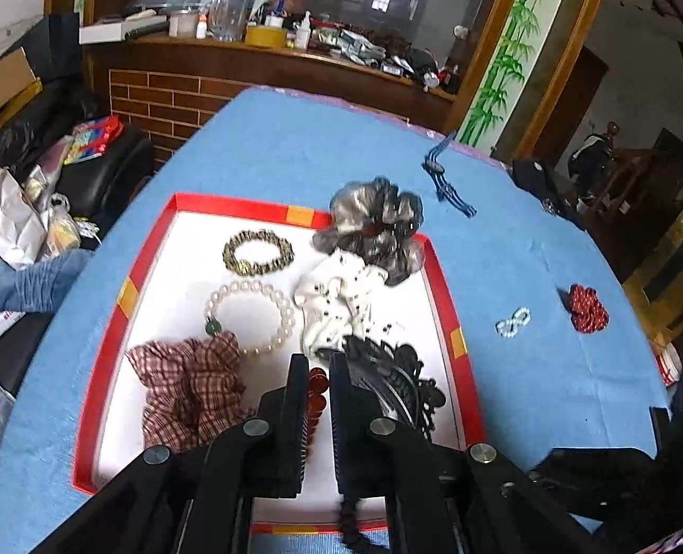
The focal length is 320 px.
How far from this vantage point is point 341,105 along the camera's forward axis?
2.121 ft

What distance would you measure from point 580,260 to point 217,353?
672mm

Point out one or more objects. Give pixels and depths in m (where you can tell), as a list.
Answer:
- red-rimmed tray [444, 296]: 0.292 m
- amber bead bracelet [317, 391]

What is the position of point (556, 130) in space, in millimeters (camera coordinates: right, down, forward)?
(3116, -2090, 3539)

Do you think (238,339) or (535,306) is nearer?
(238,339)

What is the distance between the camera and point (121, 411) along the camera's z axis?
0.16m

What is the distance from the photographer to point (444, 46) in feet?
2.49

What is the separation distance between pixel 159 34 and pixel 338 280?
0.96 meters

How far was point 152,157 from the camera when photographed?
883 millimetres

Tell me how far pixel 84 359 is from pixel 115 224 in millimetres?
150

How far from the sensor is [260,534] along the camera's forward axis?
0.469 feet

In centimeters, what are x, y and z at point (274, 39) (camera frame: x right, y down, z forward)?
(-15.9, -60.3, 64.5)

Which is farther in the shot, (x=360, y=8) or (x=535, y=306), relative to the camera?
(x=360, y=8)

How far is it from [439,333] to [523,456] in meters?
0.14

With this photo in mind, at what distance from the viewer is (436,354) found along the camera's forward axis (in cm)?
26.9

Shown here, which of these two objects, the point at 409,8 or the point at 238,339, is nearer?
the point at 238,339

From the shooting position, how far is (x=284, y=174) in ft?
1.29

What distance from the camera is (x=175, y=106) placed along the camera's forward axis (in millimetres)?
778
